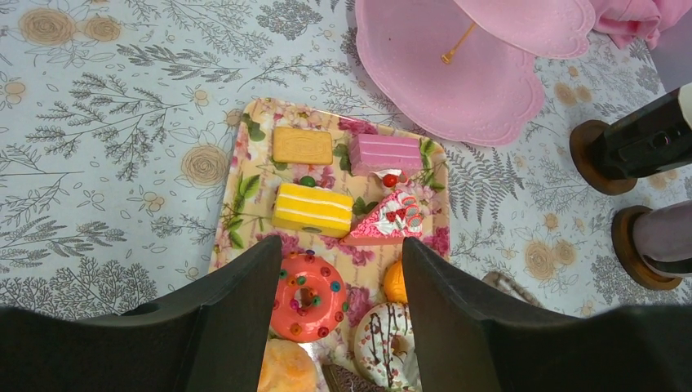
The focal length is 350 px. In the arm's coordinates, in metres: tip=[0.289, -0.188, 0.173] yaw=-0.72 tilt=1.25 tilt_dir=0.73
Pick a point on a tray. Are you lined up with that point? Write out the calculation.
Tray: pixel (361, 263)
Going straight down, the gripper lands at: (289, 281)
Offset right in the image ~ 0.069 m
Offset up in the image ~ 0.022 m
Image right, in the arm's axes = (cos(yaw), sin(yaw)) = (cos(-0.72), sin(-0.72)) = (0.752, -0.659)
Image up, in the arm's axes = (-sin(yaw), cos(yaw)) = (0.659, 0.752)
Move = offset right * image right + offset up * image up = 0.069 * (0.752, -0.659) + 0.022 * (0.659, 0.752) = (0.066, -0.029) m
Target = tip + move = (0.289, -0.188) + (0.066, -0.029) = (0.355, -0.217) m
Distance to move = sqrt(0.066**2 + (-0.029)**2) = 0.072 m
Lined up (within 0.02 m)? 0.072 >= 0.02, so no
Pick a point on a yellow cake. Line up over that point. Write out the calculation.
Yellow cake: pixel (311, 208)
Going straight down, the gripper lands at: (289, 281)
Offset right in the image ~ 0.014 m
Offset up in the image ~ 0.060 m
Image right, in the arm's axes = (cos(yaw), sin(yaw)) = (cos(-0.72), sin(-0.72)) = (0.752, -0.659)
Image up, in the arm's axes = (-sin(yaw), cos(yaw)) = (0.659, 0.752)
Move = offset right * image right + offset up * image up = 0.014 * (0.752, -0.659) + 0.060 * (0.659, 0.752) = (0.050, 0.036) m
Target = tip + move = (0.289, -0.188) + (0.050, 0.036) = (0.339, -0.152) m
Distance to move = sqrt(0.050**2 + 0.036**2) = 0.062 m
Lined up before moving (within 0.02 m)? 0.062 >= 0.02, so no
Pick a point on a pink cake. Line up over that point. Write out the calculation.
Pink cake: pixel (378, 153)
Going straight down, the gripper lands at: (289, 281)
Offset right in the image ~ 0.077 m
Offset up in the image ~ 0.122 m
Image right, in the arm's axes = (cos(yaw), sin(yaw)) = (cos(-0.72), sin(-0.72)) = (0.752, -0.659)
Image up, in the arm's axes = (-sin(yaw), cos(yaw)) = (0.659, 0.752)
Move = offset right * image right + offset up * image up = 0.077 * (0.752, -0.659) + 0.122 * (0.659, 0.752) = (0.138, 0.041) m
Target = tip + move = (0.289, -0.188) + (0.138, 0.041) = (0.427, -0.147) m
Distance to move = sqrt(0.138**2 + 0.041**2) = 0.144 m
Lined up before moving (within 0.02 m)? 0.144 >= 0.02, so no
